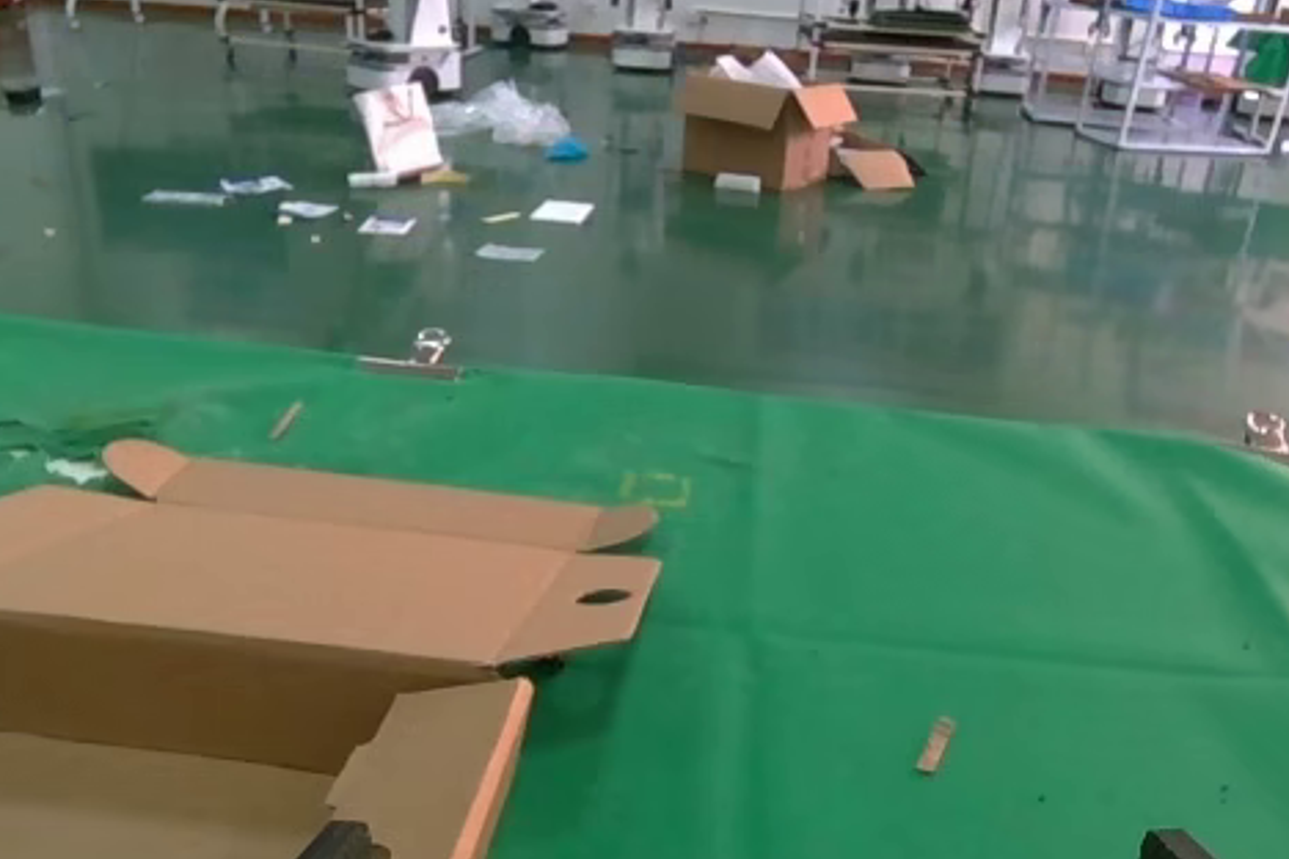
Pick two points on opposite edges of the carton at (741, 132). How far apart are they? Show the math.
Physical size ≈ 51.5 cm
Edges: (687, 128), (829, 141)
Size in the image = √((829 − 687)² + (141 − 128)²) = 143 px
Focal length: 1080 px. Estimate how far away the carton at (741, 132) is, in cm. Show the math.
Distance from the camera = focal length × physical size ÷ size in the image = 1080 × 51.5 ÷ 143 = 389.0 cm
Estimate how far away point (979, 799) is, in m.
0.428
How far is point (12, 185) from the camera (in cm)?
318.9
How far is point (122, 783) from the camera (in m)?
0.392
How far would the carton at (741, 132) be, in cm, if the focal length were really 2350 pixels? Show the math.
Distance from the camera = focal length × physical size ÷ size in the image = 2350 × 51.5 ÷ 143 = 846.3 cm
